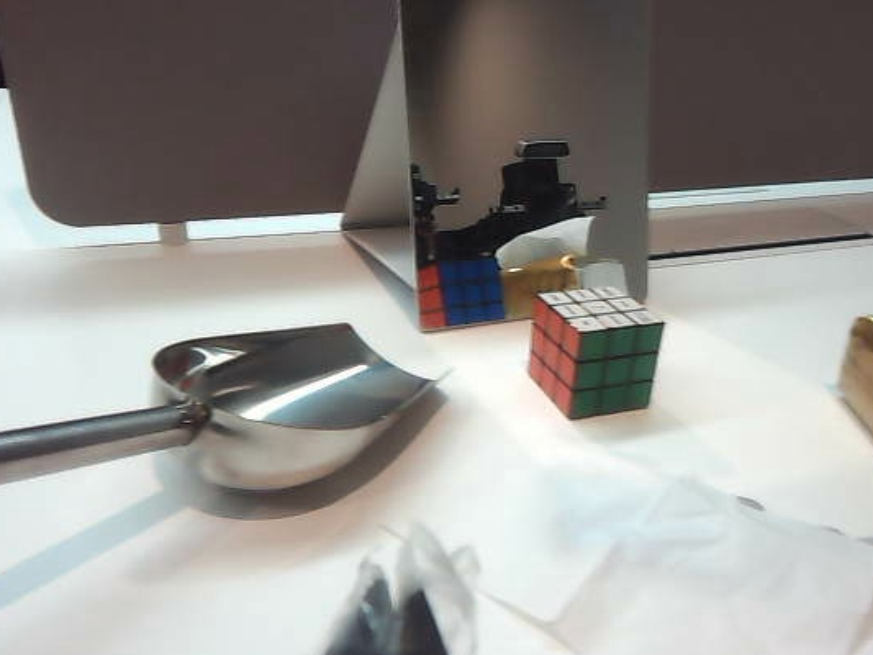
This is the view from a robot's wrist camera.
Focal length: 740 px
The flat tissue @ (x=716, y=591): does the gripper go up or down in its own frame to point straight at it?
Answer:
Down.
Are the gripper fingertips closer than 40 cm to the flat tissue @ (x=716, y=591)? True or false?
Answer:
True.
